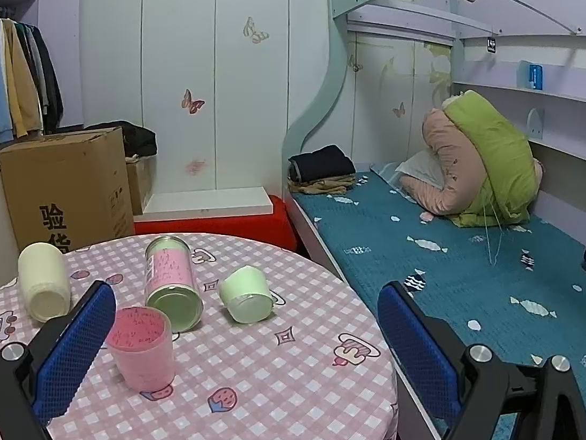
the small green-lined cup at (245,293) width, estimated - 5.6 cm
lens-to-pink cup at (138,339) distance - 27.0 cm
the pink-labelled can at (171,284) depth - 35.1 cm
